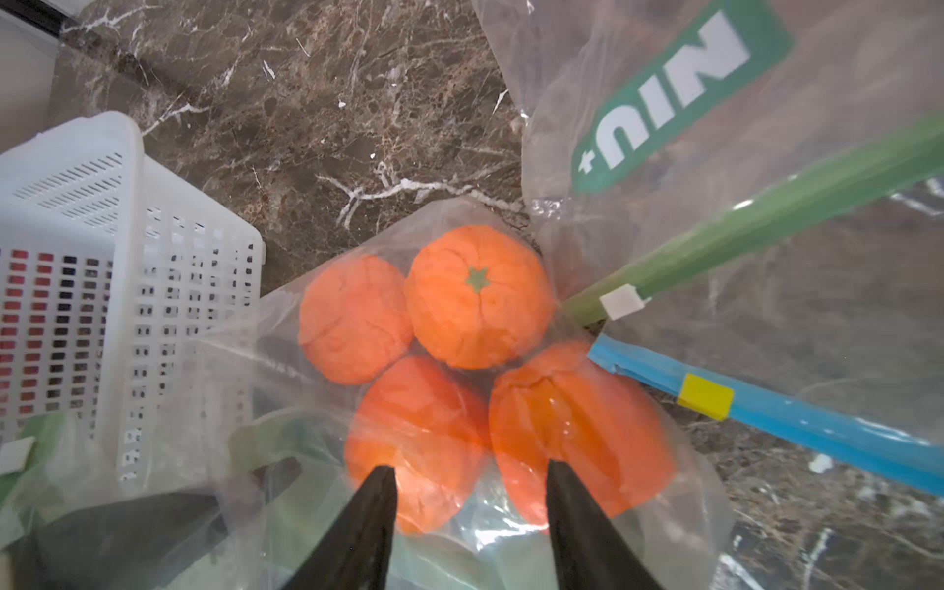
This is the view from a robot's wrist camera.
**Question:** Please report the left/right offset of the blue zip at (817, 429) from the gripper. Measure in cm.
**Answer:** 11 to the right

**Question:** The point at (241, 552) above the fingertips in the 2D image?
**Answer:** nope

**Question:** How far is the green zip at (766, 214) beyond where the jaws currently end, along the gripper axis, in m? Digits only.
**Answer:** 0.02

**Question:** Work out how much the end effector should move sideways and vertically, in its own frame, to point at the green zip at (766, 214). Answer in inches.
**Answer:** 3 to the right / 3 up

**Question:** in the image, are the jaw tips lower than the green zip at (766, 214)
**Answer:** yep

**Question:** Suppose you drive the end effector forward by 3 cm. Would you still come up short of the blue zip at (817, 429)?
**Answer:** nope

